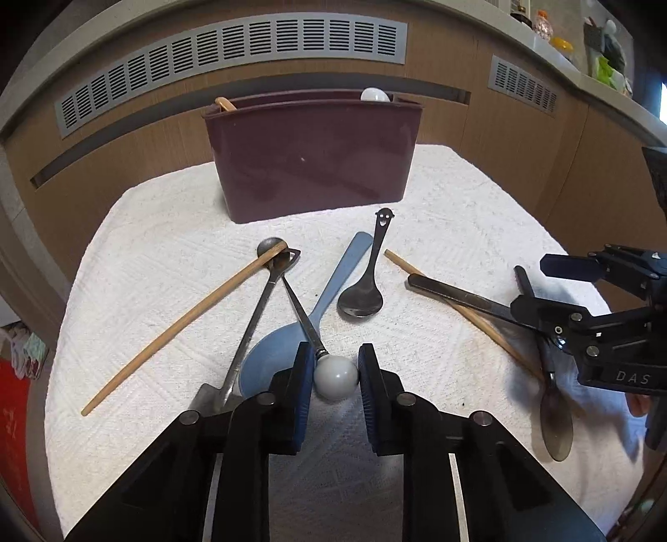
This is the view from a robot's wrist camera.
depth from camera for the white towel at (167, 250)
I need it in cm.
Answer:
19.6
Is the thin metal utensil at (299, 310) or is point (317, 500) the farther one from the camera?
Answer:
thin metal utensil at (299, 310)
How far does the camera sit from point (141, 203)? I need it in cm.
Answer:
25.4
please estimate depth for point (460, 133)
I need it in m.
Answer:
0.404
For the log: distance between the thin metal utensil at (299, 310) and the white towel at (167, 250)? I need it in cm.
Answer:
14.3
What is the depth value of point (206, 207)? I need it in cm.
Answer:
24.3
